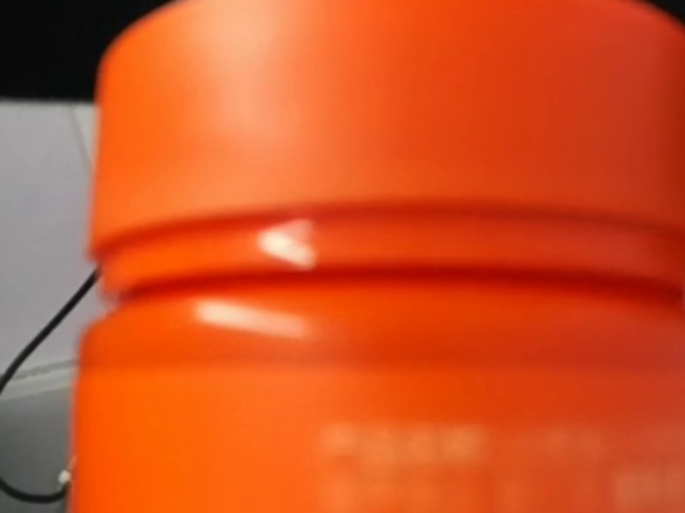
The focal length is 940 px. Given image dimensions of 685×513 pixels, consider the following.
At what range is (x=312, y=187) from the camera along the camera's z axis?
0.062 metres

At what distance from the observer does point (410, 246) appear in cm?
6.2

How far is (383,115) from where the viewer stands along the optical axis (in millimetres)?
61

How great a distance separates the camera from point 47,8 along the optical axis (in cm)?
12.2

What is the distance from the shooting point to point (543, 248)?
62 mm

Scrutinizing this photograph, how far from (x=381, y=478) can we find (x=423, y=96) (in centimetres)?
2.5

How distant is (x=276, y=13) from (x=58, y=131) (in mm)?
758

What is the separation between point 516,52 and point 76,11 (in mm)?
81

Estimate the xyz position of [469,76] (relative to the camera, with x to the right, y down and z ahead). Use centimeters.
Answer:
(0.8, -1.2, 6.0)

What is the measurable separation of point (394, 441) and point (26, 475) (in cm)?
67.5

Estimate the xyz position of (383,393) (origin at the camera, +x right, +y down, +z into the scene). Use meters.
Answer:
(0.003, 0.009, 0.059)

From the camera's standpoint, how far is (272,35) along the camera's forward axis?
0.060m

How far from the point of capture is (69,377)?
0.810 metres

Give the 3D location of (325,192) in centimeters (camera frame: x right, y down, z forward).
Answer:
(-0.1, -0.4, 6.1)

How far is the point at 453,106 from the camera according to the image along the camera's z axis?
6.0 centimetres

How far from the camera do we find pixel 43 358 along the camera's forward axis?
838 mm
